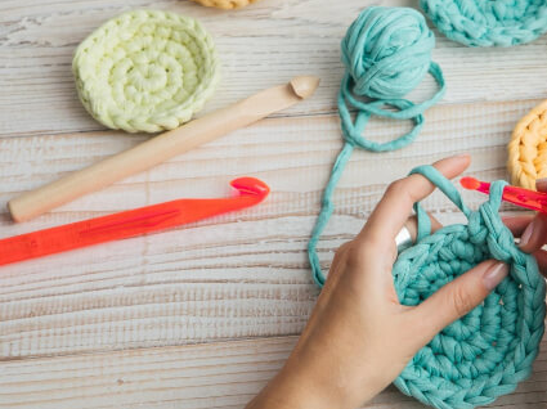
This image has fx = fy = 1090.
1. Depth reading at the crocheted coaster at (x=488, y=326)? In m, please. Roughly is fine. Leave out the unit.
0.60
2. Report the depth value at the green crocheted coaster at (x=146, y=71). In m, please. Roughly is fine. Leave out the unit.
0.67
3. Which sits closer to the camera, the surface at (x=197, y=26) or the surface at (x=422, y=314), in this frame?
surface at (x=422, y=314)
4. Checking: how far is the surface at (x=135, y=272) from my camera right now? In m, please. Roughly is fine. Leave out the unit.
0.64
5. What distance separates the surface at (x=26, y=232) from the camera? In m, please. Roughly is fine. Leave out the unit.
0.65
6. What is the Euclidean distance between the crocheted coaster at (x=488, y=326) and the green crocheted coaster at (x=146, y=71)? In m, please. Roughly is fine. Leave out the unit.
0.26
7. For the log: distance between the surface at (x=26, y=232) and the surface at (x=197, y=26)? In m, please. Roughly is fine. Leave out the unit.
0.16
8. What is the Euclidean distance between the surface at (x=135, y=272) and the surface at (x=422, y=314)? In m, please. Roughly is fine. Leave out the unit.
0.18
